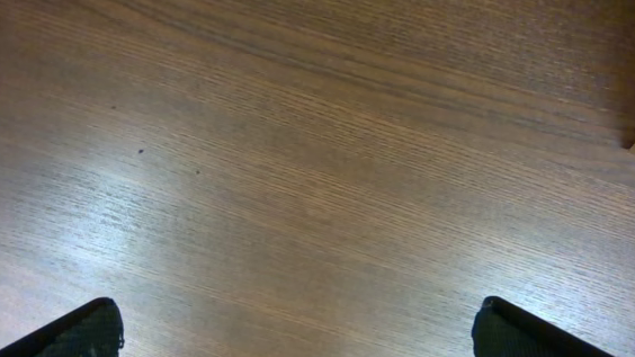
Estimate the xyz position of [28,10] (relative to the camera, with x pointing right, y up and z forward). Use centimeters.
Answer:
(-18.1, 10.5, 22.2)

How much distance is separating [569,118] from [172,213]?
0.840ft

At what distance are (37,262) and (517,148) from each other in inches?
14.32

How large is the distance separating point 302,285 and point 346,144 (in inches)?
4.32

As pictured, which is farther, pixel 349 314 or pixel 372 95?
pixel 349 314

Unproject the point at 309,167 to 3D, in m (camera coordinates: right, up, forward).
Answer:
(-0.006, 0.007, 0.235)

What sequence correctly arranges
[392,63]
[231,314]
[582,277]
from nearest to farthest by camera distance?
[392,63]
[582,277]
[231,314]

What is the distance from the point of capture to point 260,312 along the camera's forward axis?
0.278m

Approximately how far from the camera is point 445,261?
0.246 metres

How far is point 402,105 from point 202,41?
125 mm

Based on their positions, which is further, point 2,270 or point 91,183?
point 2,270

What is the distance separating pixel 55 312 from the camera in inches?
11.96

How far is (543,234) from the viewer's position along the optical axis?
9.14 inches

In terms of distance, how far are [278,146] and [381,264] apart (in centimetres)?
10.6

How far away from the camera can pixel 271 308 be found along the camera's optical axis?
27.5 centimetres

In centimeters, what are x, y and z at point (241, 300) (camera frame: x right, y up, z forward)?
(-5.8, -9.3, 27.6)

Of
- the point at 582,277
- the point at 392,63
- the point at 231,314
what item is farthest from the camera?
the point at 231,314

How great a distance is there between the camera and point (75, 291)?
0.293 meters

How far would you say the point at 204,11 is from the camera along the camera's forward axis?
211mm

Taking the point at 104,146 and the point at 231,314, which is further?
the point at 231,314

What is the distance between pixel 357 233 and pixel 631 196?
0.162m

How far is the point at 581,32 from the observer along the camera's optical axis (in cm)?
19.4

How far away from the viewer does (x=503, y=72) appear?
0.204 meters
